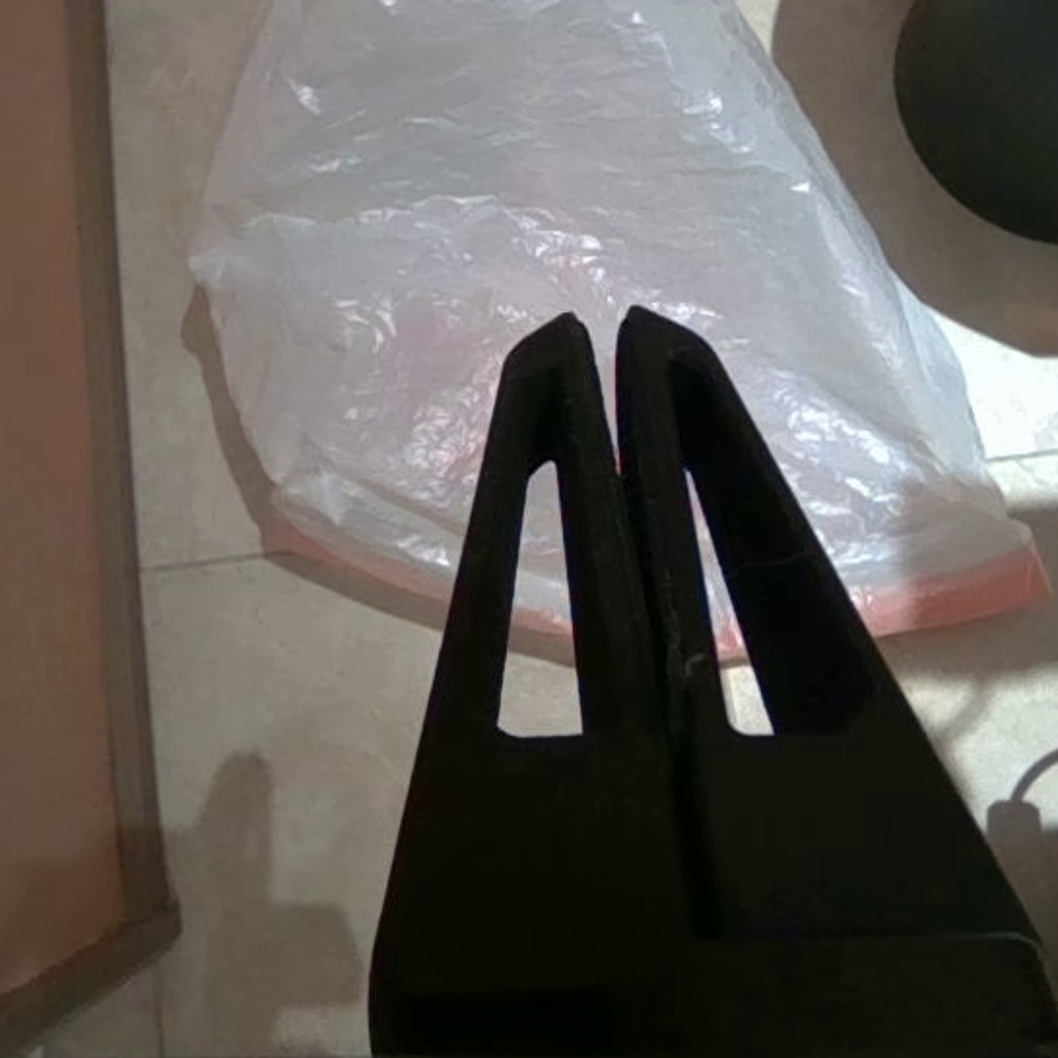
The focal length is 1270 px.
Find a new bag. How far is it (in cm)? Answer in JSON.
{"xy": [513, 183], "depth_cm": 56.1}
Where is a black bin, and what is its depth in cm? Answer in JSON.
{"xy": [1037, 125], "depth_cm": 61.2}
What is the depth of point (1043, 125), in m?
0.61
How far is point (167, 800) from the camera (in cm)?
64.5
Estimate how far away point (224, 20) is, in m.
0.75
